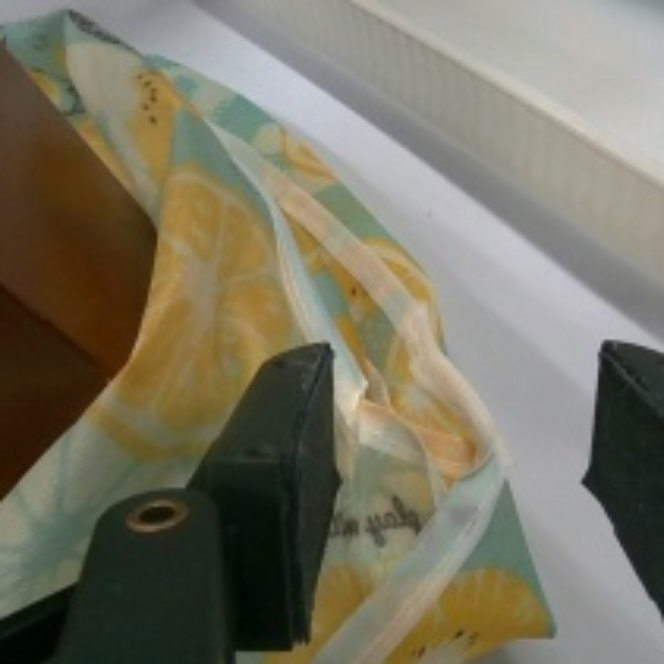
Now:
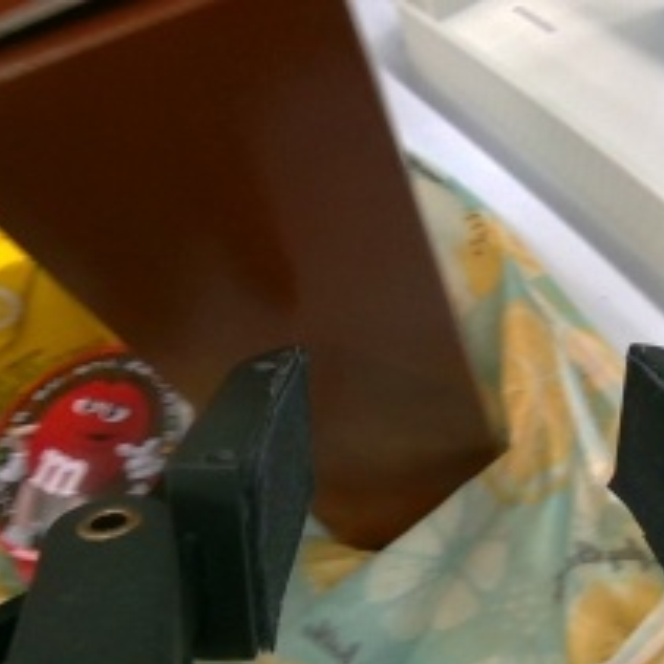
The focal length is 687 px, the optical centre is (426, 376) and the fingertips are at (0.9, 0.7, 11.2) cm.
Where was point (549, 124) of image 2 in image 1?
[353, 16]
